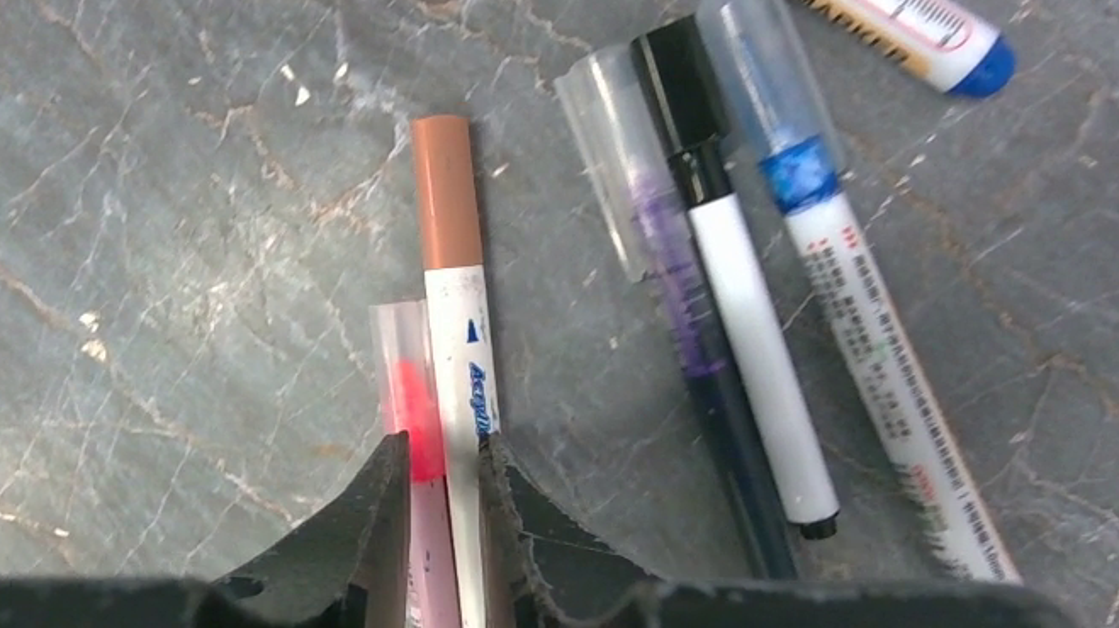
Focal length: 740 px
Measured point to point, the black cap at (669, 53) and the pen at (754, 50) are 1.6 cm apart.
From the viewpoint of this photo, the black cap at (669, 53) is 13.6 cm away.
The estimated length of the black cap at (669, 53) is 2.3 cm.
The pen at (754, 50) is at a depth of 13.6 cm.
